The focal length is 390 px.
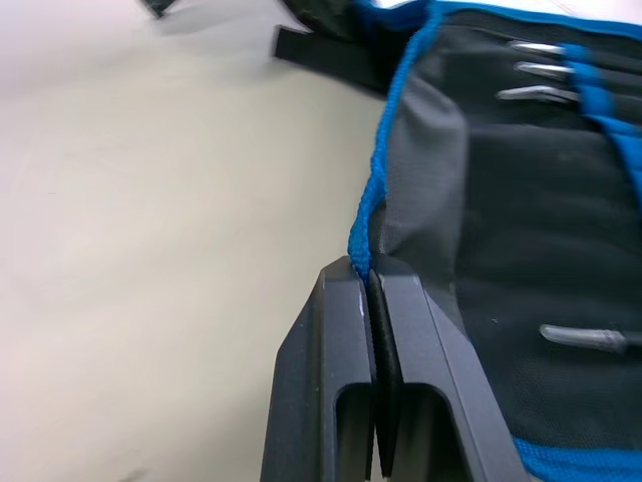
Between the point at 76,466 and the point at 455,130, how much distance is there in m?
0.160

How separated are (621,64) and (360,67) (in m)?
0.143

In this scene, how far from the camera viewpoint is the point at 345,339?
2.49 inches

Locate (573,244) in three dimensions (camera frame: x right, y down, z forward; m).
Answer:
(0.091, 0.002, 0.139)

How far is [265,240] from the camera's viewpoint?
12.6 cm

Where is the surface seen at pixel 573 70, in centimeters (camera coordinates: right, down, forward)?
(12.7, -8.4, 19.4)

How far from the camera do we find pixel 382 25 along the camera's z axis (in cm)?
17.3

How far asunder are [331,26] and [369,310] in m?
0.145

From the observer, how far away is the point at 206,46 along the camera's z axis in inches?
6.99

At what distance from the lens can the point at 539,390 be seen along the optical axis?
104mm

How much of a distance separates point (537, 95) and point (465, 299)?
12.0cm

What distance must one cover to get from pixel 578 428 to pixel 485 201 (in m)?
0.074

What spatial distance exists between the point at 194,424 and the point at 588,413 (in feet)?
0.334

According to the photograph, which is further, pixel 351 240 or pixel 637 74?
pixel 637 74

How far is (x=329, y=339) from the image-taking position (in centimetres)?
6.3

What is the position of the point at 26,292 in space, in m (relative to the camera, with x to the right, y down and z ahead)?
(-0.083, 0.015, 0.110)

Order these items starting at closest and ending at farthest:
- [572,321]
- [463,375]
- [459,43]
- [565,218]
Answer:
[463,375] → [572,321] → [565,218] → [459,43]

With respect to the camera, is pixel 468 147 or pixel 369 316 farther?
pixel 468 147

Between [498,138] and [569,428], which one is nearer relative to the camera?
[569,428]

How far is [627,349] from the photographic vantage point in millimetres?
113

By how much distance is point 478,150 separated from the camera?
6.01 inches

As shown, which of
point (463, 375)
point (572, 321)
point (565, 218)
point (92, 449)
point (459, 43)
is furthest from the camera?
point (459, 43)

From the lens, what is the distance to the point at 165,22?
18.2cm
